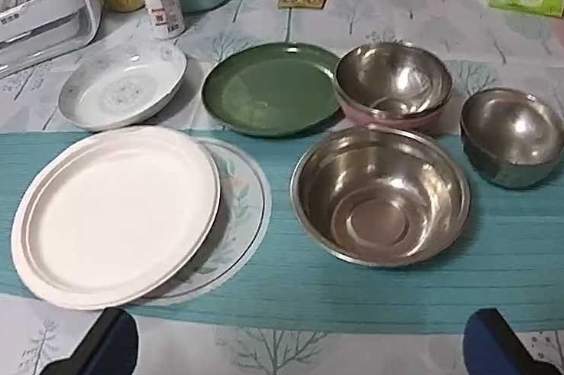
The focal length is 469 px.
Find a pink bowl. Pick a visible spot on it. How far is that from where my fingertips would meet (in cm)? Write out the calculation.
Where the fingertips would meet: pixel (304, 312), depth ≈ 12.9 cm
Pink bowl: pixel (387, 118), depth ≈ 43.2 cm
Ahead = object depth - fingertip depth = 43.2 - 12.9 = 30.3 cm
Right of the fingertips ≈ 8.1 cm
Down from the fingertips ≈ -9.8 cm
Distance = √(ahead² + right² + down²) = √(30.3² + 8.1² + (-9.8)²) = 32.9 cm
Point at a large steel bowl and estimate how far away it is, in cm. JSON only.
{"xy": [379, 194], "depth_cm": 44.2}
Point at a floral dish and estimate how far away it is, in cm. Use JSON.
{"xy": [123, 91], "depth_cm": 58.5}
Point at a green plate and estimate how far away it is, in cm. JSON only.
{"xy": [270, 99], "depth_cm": 54.7}
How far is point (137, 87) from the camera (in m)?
0.589
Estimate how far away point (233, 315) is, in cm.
37.5
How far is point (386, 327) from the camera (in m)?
0.358
